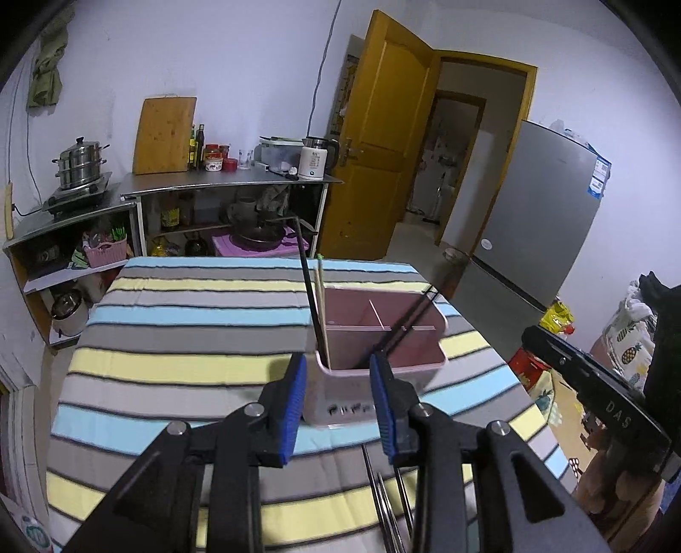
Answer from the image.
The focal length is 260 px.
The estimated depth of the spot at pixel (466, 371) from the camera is 40 centimetres.
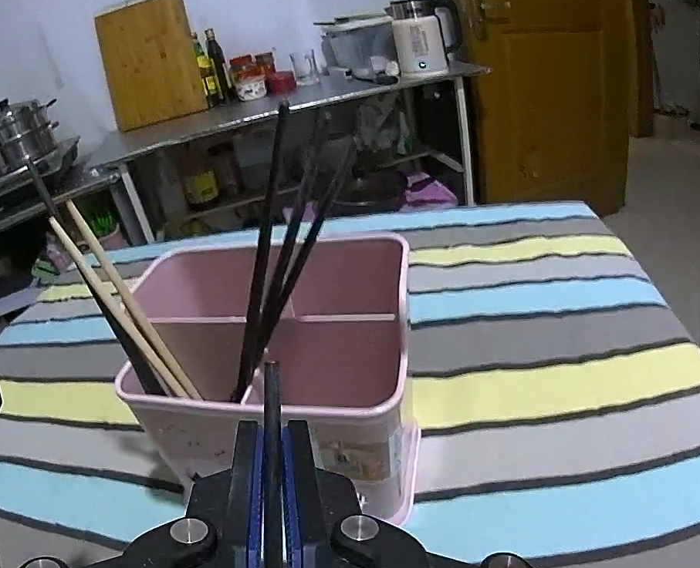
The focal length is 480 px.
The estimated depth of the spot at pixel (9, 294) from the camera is 120 centimetres.
